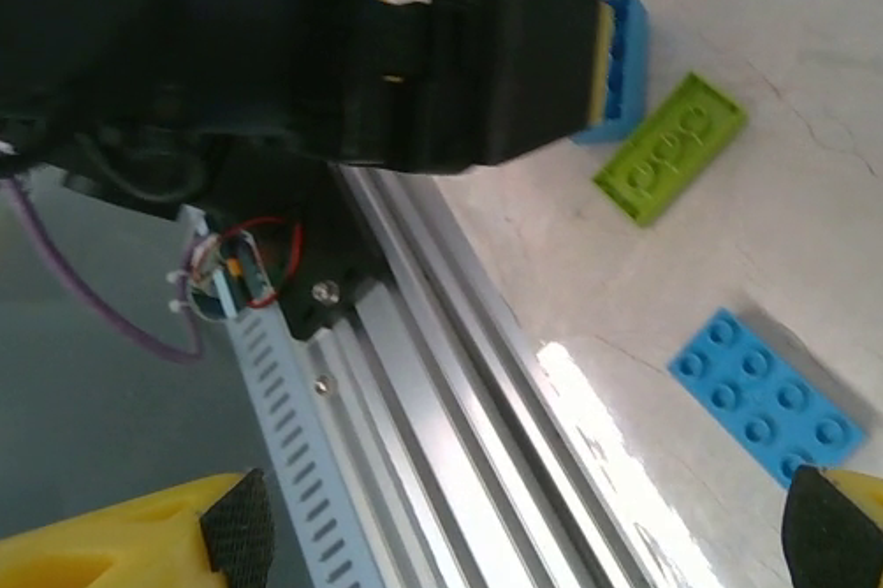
Question: In image terms, is the needed movement of the lime green lego @ x=693, y=125 to the left or to the right to align it with the gripper? Return JSON.
Answer: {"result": "left"}

Question: fingertips to the left of the blue brick @ x=783, y=421? Return JSON.
Answer: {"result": true}

Question: Up or down in the image: which way must the blue brick @ x=783, y=421 move to reach the lime green lego @ x=693, y=125? Return JSON.
Answer: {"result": "up"}

Question: would the gripper's fingertips end up beyond the blue brick @ x=783, y=421 after going 300 millimeters forward? Return JSON.
Answer: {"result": true}

Question: Would a 130 millimeters forward shift leave the gripper's fingertips beyond the lime green lego @ x=693, y=125? Return JSON.
Answer: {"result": false}

